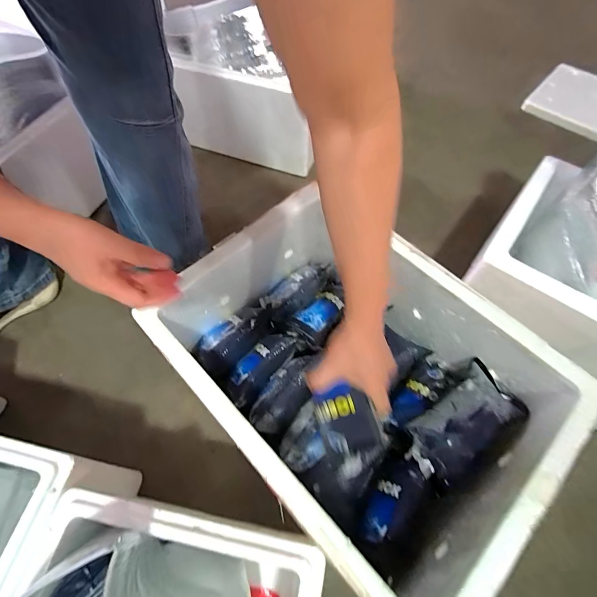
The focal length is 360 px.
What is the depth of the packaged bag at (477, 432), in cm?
50.3
